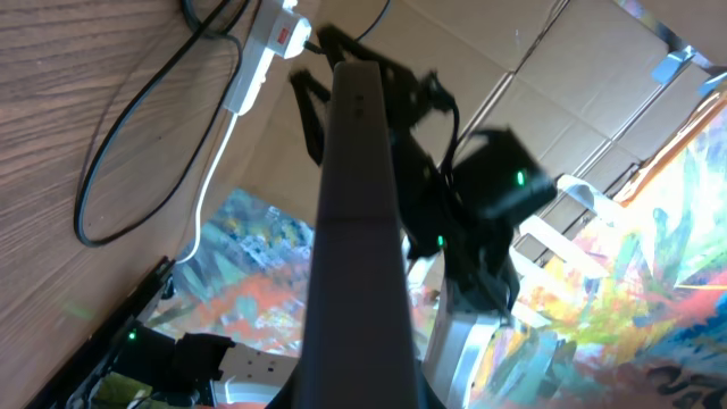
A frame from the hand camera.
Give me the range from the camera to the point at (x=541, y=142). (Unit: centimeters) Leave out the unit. 91.5
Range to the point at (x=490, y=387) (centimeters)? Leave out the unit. 138.6
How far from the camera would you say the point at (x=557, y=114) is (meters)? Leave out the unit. 0.878
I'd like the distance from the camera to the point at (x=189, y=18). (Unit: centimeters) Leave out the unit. 28.2
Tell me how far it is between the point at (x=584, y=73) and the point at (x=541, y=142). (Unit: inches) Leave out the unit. 7.0
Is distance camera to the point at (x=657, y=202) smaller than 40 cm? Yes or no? no
